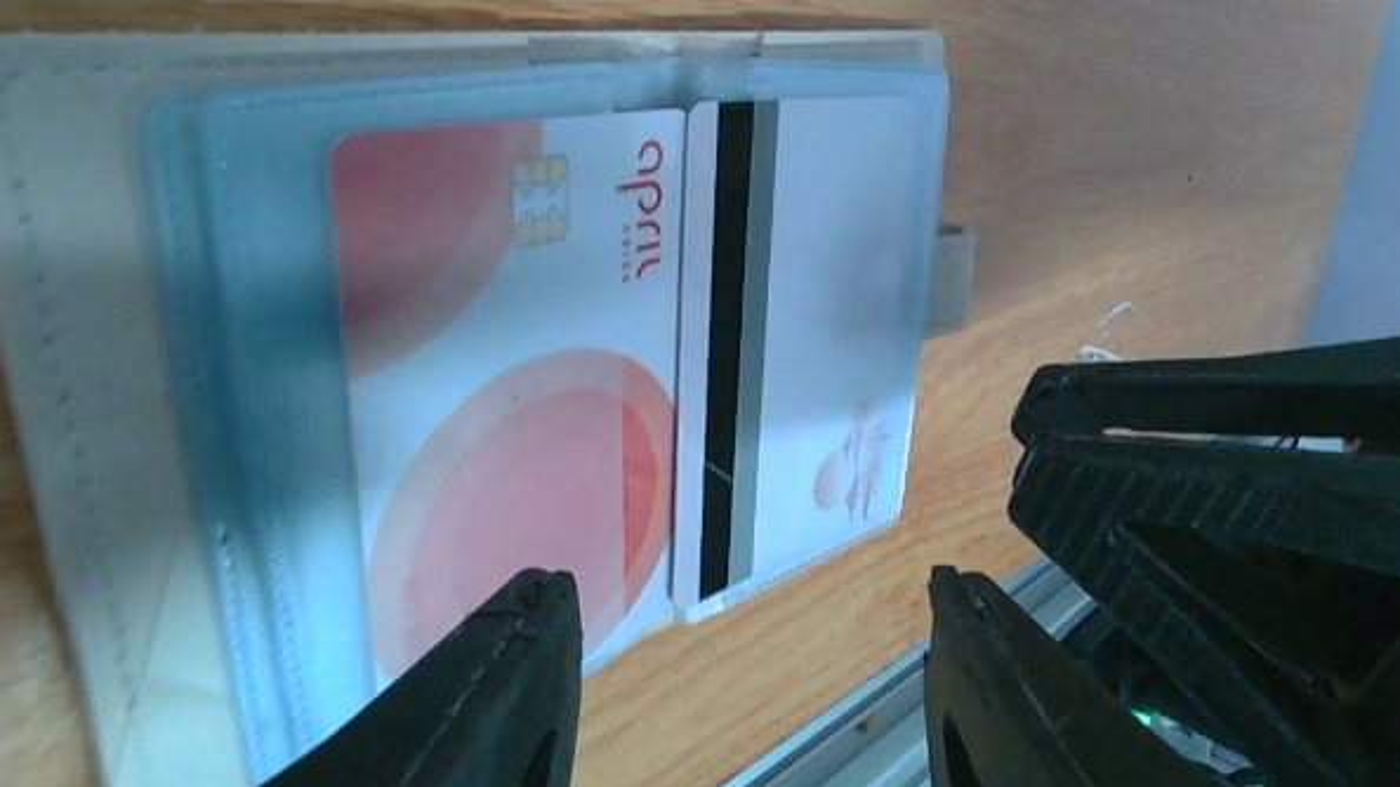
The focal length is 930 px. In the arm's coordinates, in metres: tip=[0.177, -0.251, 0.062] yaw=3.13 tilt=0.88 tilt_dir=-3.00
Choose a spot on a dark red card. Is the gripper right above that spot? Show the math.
Dark red card: at (507, 420)
Where the gripper would land: (499, 477)
Error right in the image ~ 0.002 m
Error up in the image ~ 0.008 m
Image right, in the arm's axes = (cos(yaw), sin(yaw)) = (cos(3.13), sin(3.13)) = (-1.000, 0.012)
Image up, in the arm's axes = (-sin(yaw), cos(yaw)) = (-0.012, -1.000)
Move = error right * image right + error up * image up = 0.002 * (-1.000, 0.012) + 0.008 * (-0.012, -1.000) = (-0.002, -0.008) m
New position = tip + move = (0.177, -0.251) + (-0.002, -0.008) = (0.175, -0.259) m
Distance to move = sqrt((-0.002)**2 + (-0.008)**2) = 0.008 m
Lined up (within 0.02 m)? 0.008 < 0.02, so yes
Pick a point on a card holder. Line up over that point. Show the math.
Card holder: at (71, 349)
Where the gripper would land: (499, 477)
Error right in the image ~ -0.041 m
Error up in the image ~ 0.030 m
Image right, in the arm's axes = (cos(yaw), sin(yaw)) = (cos(3.13), sin(3.13)) = (-1.000, 0.012)
Image up, in the arm's axes = (-sin(yaw), cos(yaw)) = (-0.012, -1.000)
Move = error right * image right + error up * image up = -0.041 * (-1.000, 0.012) + 0.030 * (-0.012, -1.000) = (0.041, -0.030) m
New position = tip + move = (0.177, -0.251) + (0.041, -0.030) = (0.218, -0.281) m
Distance to move = sqrt(0.041**2 + (-0.030)**2) = 0.051 m
Already lined up (within 0.02 m)? 0.051 >= 0.02, so no
